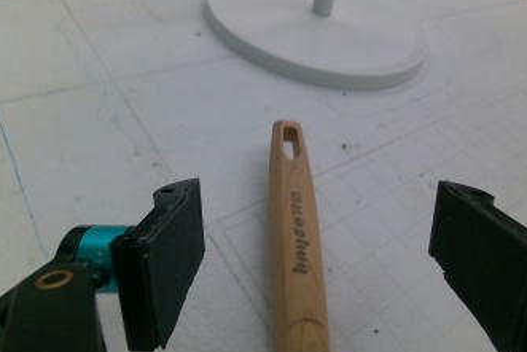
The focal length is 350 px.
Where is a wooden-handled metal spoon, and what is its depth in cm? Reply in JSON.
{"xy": [300, 257], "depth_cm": 14.8}
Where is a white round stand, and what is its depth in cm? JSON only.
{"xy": [320, 42], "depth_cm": 28.6}
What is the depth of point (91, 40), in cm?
25.0
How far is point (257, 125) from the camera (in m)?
0.23
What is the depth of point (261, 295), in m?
0.15
